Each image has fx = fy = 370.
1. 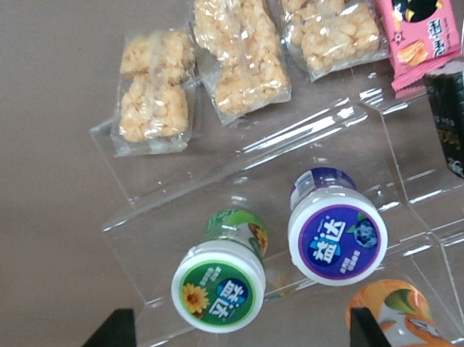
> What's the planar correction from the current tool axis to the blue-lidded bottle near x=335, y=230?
Right 4.6 centimetres, up 2.3 centimetres.
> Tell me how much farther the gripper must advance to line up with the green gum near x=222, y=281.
5.7 centimetres.
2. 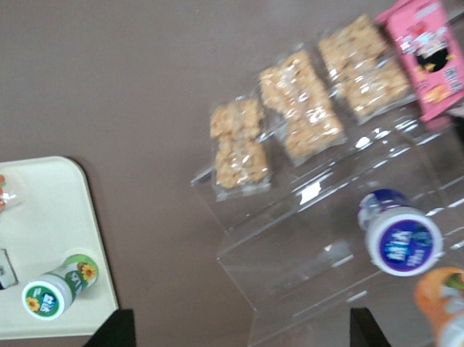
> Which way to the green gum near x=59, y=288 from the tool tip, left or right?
Left.
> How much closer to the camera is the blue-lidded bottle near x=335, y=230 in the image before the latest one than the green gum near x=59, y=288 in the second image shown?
24.3 centimetres.
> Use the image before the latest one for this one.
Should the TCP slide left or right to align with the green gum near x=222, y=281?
Left.
